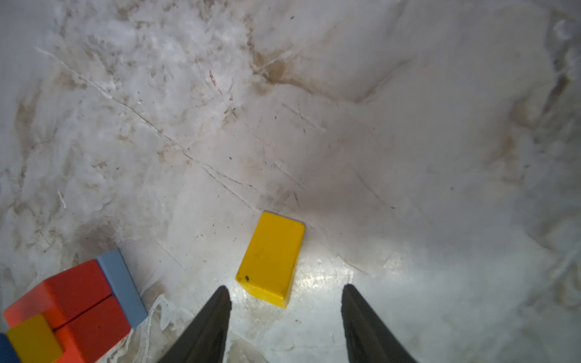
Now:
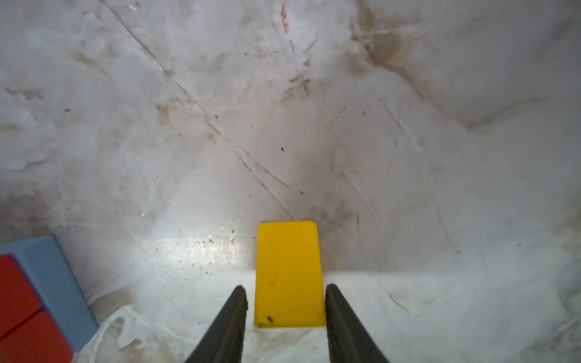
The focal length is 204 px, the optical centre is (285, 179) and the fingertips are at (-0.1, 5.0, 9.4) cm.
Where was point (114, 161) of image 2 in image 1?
[142, 192]
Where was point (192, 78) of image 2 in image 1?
[172, 130]
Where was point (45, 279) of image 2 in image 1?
[114, 275]
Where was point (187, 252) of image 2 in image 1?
[189, 247]
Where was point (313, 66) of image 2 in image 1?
[235, 99]
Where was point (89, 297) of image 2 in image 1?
[140, 291]
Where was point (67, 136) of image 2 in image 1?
[119, 183]
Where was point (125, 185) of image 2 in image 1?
[149, 207]
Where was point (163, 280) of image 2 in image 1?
[179, 271]
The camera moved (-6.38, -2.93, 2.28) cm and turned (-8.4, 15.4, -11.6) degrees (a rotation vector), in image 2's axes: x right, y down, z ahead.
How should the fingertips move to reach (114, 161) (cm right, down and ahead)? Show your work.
In image 1: (142, 192)
Lens distortion: small
Corrected for the turn = (142, 192) rotated by (8.4, -15.4, 11.6) degrees = (39, 117)
Shift in x = 39 − 114 = -75 px
Pixels from centre = 39 − 285 = -246 px
Depth = (focal length × move right − pixels from centre × move ahead) / shift = (204 × (-6.38) − (-246) × 2.28) / (-75) = (-1301.52 − (-560.88)) / (-75) = -740.64 / (-75) = 9.9 cm
Right of the camera = (x − centre x) × depth / focal length = (114 − 285) × 9.9 / 204 = -8.3 cm
Down from the camera = (y − centre y) × depth / focal length = (161 − 179) × 9.9 / 204 = -0.9 cm
Offset = (right, down, depth) − fingertips = (-8.3, -0.9, 9.9) − (-0.1, 5.0, 9.4) = (-8.2, -5.9, 0.5) cm
Between the fingers? no
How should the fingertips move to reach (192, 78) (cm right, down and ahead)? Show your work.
In image 1: (172, 130)
Lens distortion: small
Corrected for the turn = (172, 130) rotated by (8.4, -15.4, 11.6) degrees = (95, 46)
Shift in x = 95 − 192 = -97 px
Pixels from centre = 95 − 285 = -190 px
Depth = (focal length × move right − pixels from centre × move ahead) / shift = (204 × (-6.38) − (-190) × 2.28) / (-97) = (-1301.52 − (-433.2)) / (-97) = -868.32 / (-97) = 9.0 cm
Right of the camera ≈ -4.1 cm
Down from the camera ≈ -4.2 cm
Offset = (right, down, depth) − fingertips = (-4.1, -4.2, 9.0) − (-0.1, 5.0, 9.4) = (-4.0, -9.2, -0.4) cm
Between the fingers? no
